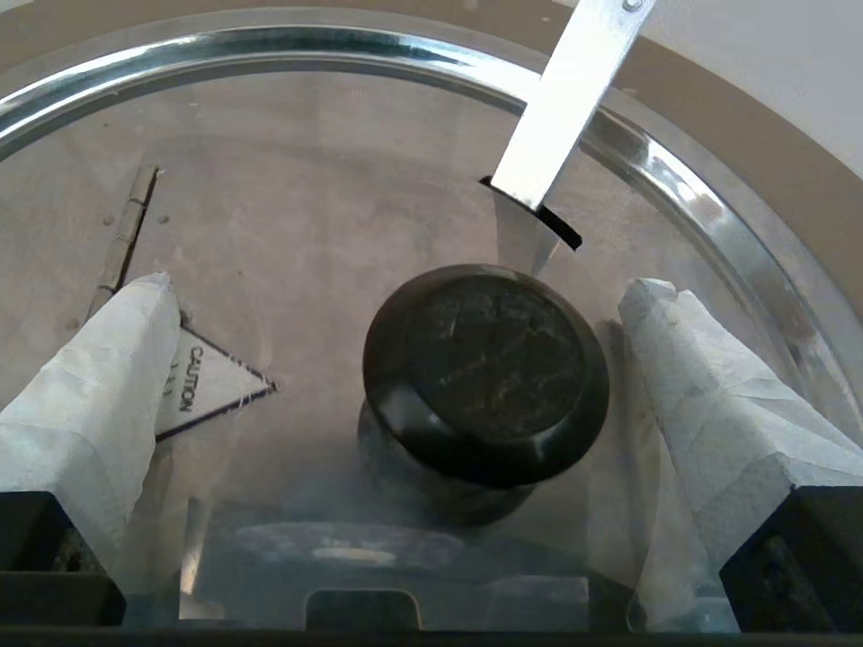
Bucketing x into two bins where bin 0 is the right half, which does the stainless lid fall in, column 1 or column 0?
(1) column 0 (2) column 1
2

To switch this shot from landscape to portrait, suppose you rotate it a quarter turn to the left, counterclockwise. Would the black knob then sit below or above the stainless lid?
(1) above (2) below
1

